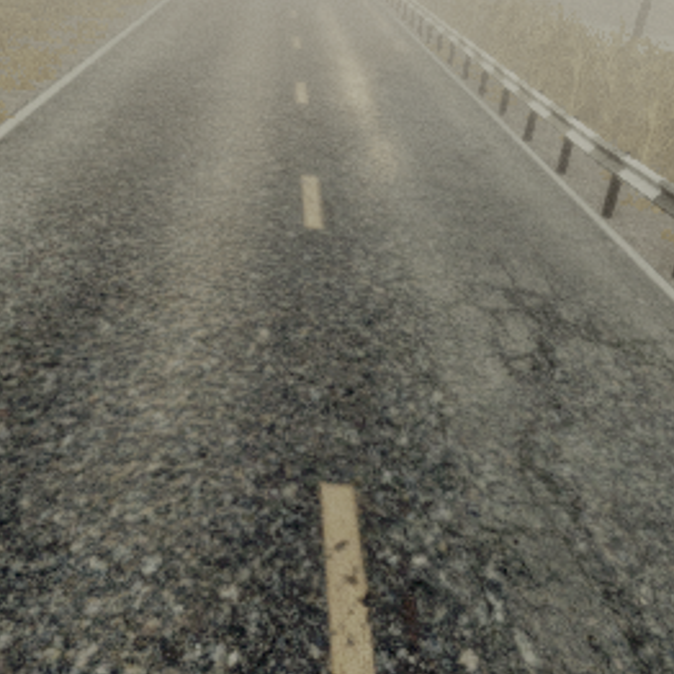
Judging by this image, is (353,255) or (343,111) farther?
(343,111)

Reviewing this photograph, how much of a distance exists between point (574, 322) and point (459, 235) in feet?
6.50

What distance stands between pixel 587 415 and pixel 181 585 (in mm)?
3089

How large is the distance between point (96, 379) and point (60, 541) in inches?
58.4

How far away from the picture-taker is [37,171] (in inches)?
345

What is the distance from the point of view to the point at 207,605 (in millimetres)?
3582

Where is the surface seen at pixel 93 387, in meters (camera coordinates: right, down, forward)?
(-1.46, 0.31, 5.07)

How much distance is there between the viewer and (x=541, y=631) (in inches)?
144

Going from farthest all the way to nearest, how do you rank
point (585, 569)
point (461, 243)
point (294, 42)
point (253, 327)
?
point (294, 42), point (461, 243), point (253, 327), point (585, 569)

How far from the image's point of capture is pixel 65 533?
12.8ft

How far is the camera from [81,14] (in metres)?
19.9

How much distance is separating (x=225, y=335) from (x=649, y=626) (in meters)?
3.36

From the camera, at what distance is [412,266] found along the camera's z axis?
297 inches

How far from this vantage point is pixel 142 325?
19.2 ft

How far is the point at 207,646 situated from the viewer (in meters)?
3.38

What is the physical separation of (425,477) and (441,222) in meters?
4.71

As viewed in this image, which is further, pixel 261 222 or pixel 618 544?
pixel 261 222

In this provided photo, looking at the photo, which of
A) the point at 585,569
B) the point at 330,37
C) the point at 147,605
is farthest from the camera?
the point at 330,37

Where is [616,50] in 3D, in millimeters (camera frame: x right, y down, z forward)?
(6009, -6132, 17483)

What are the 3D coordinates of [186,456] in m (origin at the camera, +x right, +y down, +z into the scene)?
(-0.81, 0.66, 4.53)

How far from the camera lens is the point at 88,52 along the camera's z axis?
52.2 feet

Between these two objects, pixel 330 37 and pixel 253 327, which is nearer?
pixel 253 327

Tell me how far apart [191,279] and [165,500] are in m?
2.80
